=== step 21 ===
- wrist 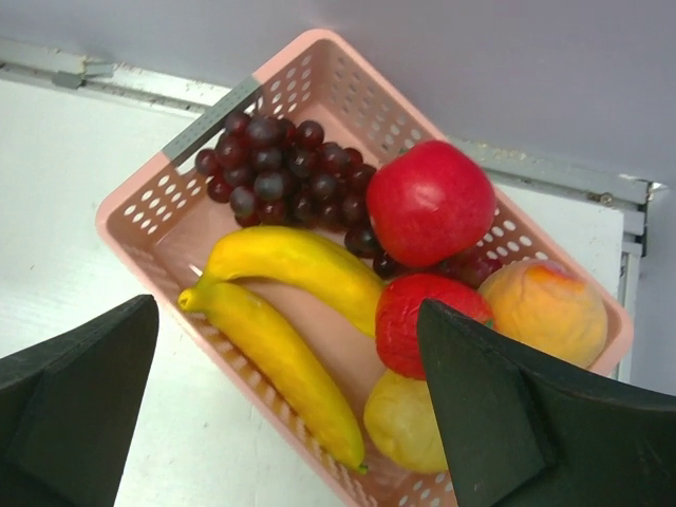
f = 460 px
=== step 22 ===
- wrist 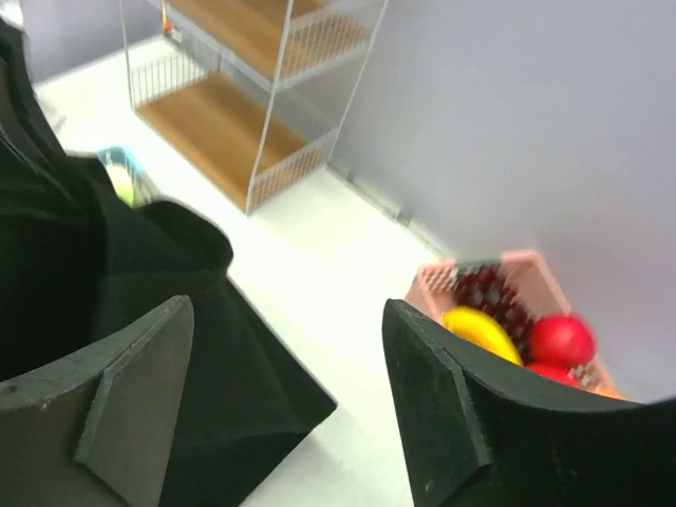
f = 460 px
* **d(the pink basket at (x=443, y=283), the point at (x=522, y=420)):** 65.1 centimeters
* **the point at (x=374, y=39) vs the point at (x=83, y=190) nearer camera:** the point at (x=83, y=190)
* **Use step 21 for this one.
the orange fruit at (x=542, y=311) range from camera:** 27.2 centimeters
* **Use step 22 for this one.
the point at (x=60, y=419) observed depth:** 6.3 centimeters
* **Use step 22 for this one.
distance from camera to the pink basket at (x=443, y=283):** 70.1 centimeters
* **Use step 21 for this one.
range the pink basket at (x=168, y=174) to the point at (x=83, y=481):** 23.7 centimeters
